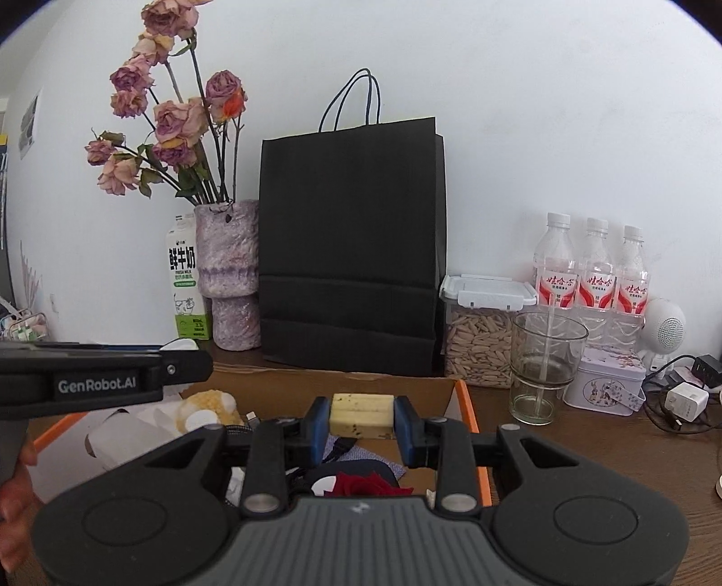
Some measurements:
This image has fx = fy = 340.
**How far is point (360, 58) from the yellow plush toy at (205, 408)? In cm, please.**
54.2 cm

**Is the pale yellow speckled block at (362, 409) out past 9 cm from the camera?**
yes

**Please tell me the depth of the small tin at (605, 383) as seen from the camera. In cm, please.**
32.1 cm

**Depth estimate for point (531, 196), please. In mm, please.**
411 mm

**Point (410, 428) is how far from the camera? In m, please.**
0.102 m

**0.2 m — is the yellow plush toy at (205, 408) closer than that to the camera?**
no

